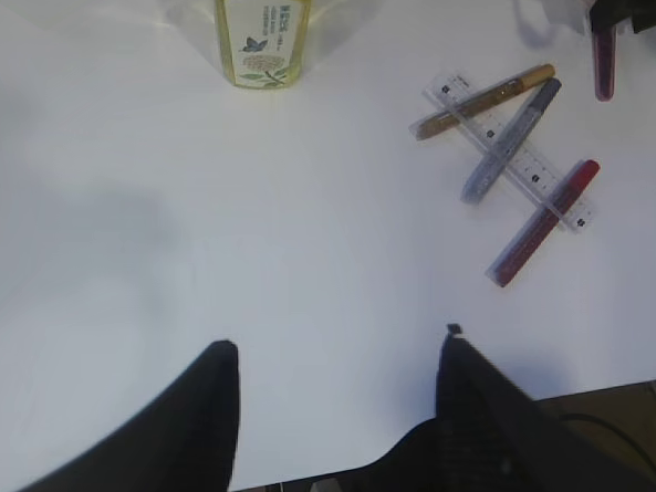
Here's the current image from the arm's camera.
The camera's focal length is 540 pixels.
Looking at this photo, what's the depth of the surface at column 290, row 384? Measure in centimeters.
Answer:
39.9 cm.
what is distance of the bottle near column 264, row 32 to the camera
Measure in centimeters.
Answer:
That's 33.6 cm.
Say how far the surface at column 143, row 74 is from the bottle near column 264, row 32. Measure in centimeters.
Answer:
I get 12.8 cm.
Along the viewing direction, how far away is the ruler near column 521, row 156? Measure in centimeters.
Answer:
Somewhere near 44.7 cm.
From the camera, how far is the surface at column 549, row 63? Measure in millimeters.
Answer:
The surface at column 549, row 63 sits about 462 mm away.
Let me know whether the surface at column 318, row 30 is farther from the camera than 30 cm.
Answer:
yes
